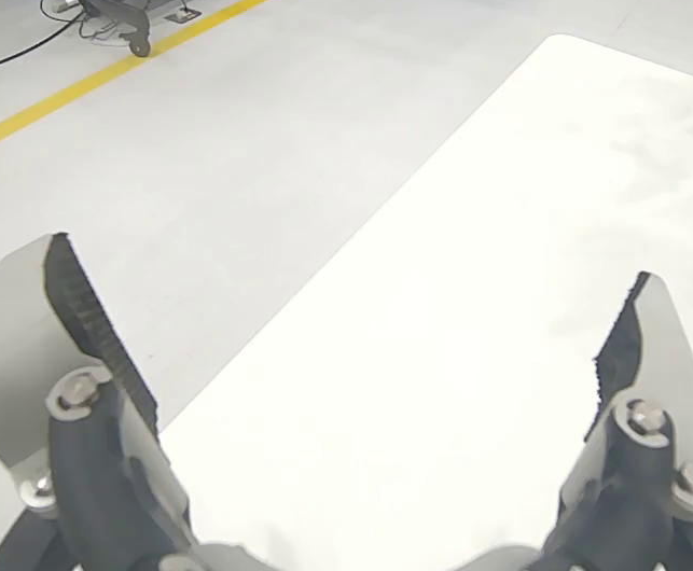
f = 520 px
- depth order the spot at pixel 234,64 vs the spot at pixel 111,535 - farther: spot at pixel 234,64
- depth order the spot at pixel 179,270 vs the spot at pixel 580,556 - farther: spot at pixel 179,270
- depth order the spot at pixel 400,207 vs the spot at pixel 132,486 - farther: spot at pixel 400,207
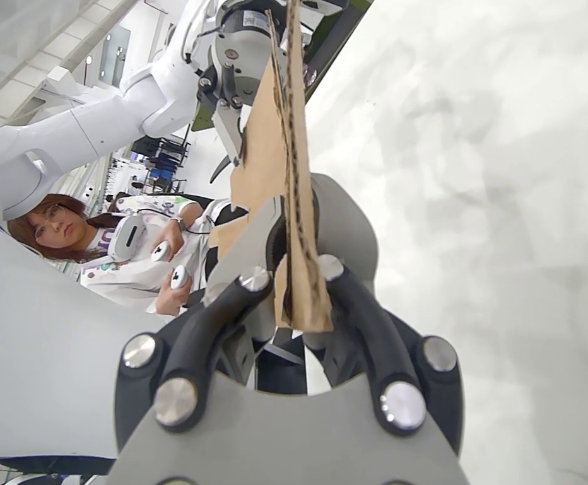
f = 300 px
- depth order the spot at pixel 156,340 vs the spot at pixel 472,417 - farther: spot at pixel 472,417
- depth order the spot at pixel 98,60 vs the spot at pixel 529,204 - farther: spot at pixel 98,60
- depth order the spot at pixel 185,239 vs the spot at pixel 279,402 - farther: spot at pixel 185,239
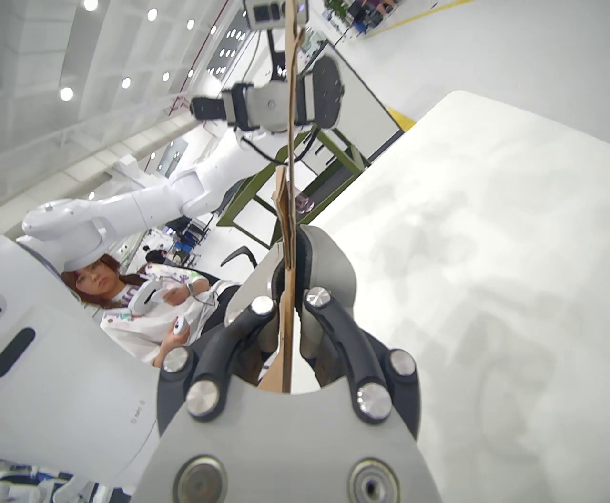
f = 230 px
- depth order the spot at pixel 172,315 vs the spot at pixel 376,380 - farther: spot at pixel 172,315
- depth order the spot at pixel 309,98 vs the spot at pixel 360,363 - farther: spot at pixel 309,98
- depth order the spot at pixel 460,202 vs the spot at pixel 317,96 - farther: spot at pixel 460,202
